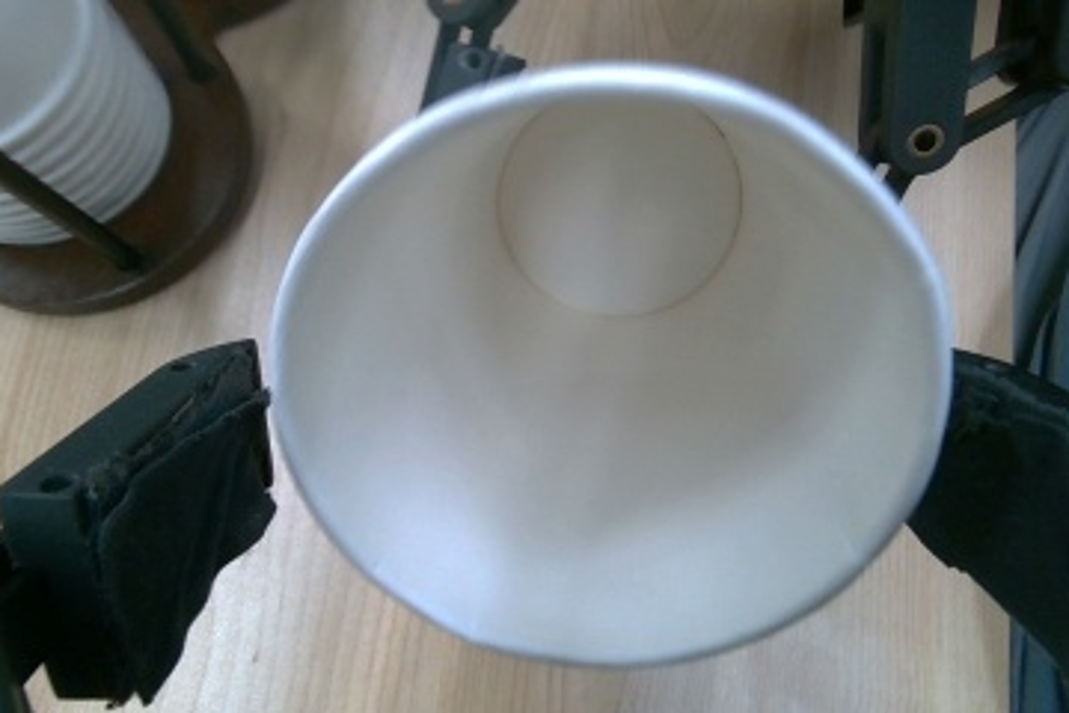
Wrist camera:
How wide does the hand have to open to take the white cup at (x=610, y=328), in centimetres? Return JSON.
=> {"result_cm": 7.0}
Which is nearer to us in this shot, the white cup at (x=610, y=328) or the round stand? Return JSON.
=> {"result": "white cup"}
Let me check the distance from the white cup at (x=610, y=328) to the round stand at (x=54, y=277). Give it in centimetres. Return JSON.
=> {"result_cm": 16.3}
